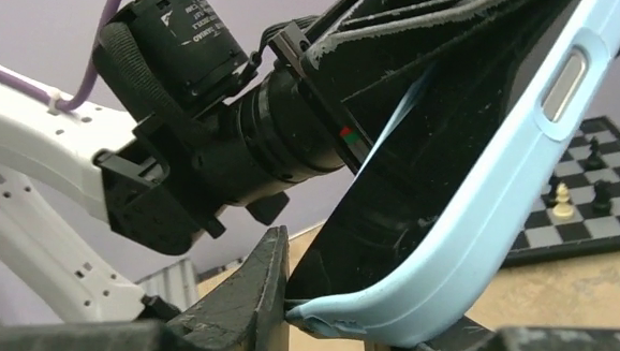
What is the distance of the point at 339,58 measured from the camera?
153 mm

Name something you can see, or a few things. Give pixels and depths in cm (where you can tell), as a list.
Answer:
- light-blue rubbery phone case [505,192]: 7.9 cm
- black glass-fronted phone [409,192]

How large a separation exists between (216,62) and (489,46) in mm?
144

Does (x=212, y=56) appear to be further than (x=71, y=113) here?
No

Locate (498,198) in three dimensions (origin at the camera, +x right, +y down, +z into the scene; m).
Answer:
(0.032, 0.004, 0.078)

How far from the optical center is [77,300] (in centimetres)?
42.4

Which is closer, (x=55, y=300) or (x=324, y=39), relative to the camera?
(x=324, y=39)

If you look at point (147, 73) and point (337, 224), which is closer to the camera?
point (337, 224)

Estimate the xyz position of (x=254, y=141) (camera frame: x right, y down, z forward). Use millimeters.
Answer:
(-26, -16, 226)

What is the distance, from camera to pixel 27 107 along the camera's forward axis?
312mm

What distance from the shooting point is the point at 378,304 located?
3.15 inches

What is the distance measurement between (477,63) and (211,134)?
0.154 metres

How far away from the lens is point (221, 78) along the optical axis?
235mm

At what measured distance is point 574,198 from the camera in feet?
1.966

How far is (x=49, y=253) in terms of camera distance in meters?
0.415

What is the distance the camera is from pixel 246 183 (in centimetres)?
24.7

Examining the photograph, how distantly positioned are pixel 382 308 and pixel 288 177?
0.517ft

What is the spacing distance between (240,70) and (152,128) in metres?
0.059
